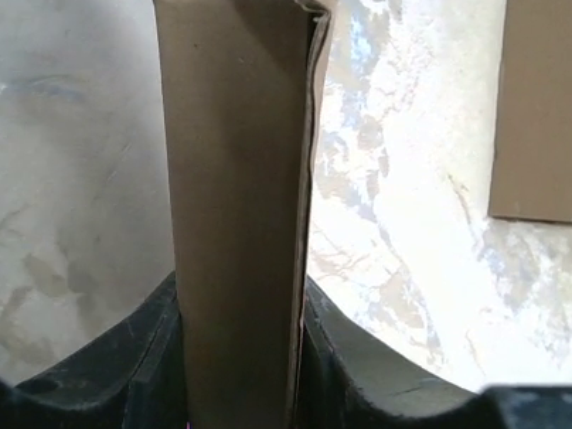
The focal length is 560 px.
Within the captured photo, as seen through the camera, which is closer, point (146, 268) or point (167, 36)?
point (167, 36)

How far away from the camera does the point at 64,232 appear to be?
19.4 cm

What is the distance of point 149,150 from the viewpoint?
0.693ft

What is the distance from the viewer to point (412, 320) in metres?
0.31

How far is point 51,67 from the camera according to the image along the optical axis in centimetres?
18.8

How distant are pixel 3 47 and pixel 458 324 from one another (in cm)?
27.5

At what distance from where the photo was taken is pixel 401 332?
303 millimetres

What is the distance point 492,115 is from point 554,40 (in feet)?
0.17

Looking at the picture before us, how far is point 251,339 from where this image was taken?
0.11m

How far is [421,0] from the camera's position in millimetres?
296

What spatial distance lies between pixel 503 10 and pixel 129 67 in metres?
0.24

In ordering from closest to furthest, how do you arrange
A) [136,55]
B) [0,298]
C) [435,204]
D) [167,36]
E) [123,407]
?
[123,407]
[167,36]
[0,298]
[136,55]
[435,204]

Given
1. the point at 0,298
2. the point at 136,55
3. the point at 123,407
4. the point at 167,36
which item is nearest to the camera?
the point at 123,407

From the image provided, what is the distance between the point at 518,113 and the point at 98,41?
0.794 ft

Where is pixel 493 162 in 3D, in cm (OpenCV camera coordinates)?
(12.3, -3.1, 34.1)

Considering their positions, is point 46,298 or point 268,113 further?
point 46,298

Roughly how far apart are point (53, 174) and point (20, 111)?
0.02 metres

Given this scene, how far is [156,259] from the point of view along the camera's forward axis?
0.707 ft

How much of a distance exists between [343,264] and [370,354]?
18.6 centimetres

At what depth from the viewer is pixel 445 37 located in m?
0.31

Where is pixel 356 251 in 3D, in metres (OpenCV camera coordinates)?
(0.034, 0.018, 0.279)

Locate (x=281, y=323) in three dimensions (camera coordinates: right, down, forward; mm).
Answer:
(-1, 22, 111)

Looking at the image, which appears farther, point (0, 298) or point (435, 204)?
point (435, 204)
